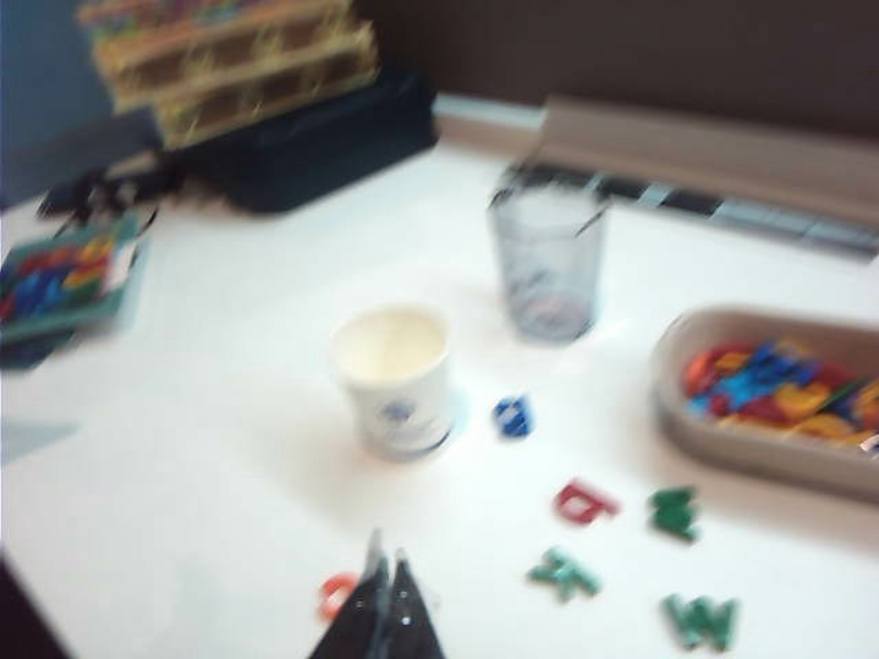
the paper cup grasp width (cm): 5.9
